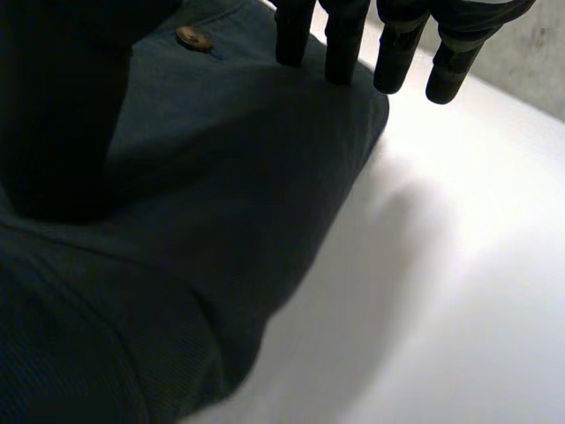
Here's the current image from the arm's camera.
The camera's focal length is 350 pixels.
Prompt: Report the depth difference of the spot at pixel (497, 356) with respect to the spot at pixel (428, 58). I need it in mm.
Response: -353

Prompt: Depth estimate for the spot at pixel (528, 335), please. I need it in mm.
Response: 157

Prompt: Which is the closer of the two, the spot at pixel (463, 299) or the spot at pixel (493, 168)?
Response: spot at pixel (463, 299)

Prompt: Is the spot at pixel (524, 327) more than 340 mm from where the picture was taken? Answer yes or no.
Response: No

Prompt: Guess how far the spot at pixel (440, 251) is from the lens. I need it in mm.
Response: 184

